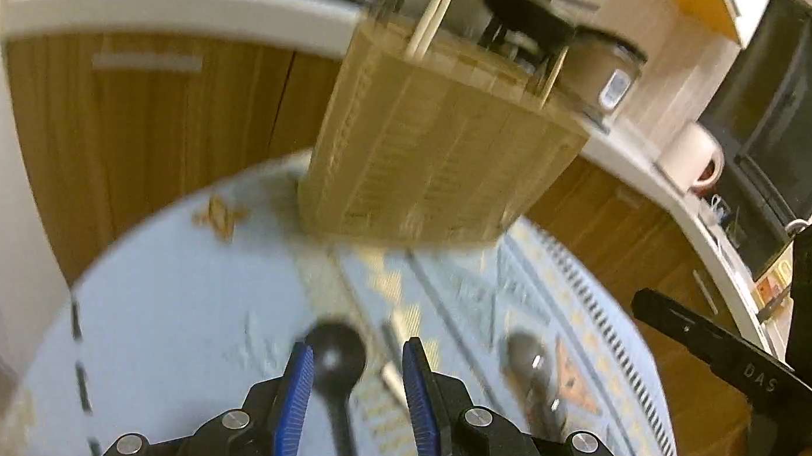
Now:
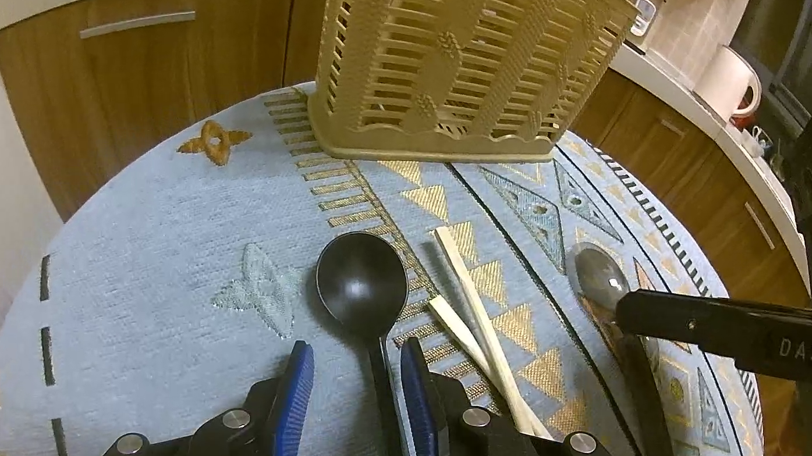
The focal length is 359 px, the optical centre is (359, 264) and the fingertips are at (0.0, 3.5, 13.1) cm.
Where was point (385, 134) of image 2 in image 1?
[362, 225]
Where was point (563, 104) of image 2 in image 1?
[514, 204]
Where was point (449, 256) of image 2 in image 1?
[400, 337]
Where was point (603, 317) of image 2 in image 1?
[522, 389]
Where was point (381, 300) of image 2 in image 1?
[347, 369]
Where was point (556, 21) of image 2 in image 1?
[517, 147]
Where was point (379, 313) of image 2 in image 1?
[345, 378]
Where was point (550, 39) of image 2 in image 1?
[509, 160]
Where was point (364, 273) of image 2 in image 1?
[336, 347]
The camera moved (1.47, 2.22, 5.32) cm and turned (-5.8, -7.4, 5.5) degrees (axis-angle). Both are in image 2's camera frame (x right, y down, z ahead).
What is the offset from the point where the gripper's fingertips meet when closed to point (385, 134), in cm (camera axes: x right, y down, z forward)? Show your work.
Same point in image 1: (362, 225)
Lens distortion: too large to triangulate
Depth by eye ~ 19.3 cm
Right of the camera ~ 1.5 cm
Down from the camera ~ -7.4 cm
Offset = (right, down, depth) - fingertips = (1.5, -7.4, 19.3) - (0.0, 3.5, 13.1) = (1.5, -10.9, 6.2) cm
If I closed now, would that point be between the fingertips? no
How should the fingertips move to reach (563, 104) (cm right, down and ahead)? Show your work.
Same point in image 1: (514, 204)
Lens distortion: too large to triangulate
Depth by eye ~ 19.8 cm
Right of the camera ~ 13.9 cm
Down from the camera ~ -11.0 cm
Offset = (right, down, depth) - fingertips = (13.9, -11.0, 19.8) - (0.0, 3.5, 13.1) = (13.9, -14.5, 6.7) cm
If I closed now, would that point be between the fingertips? no
